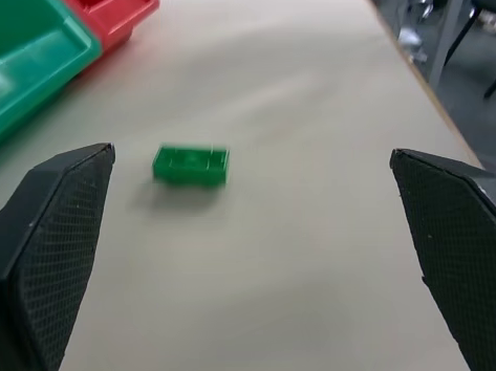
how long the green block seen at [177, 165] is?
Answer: approx. 33 mm
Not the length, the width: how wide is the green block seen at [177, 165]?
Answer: approx. 17 mm
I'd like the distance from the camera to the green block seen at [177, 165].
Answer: approx. 185 mm
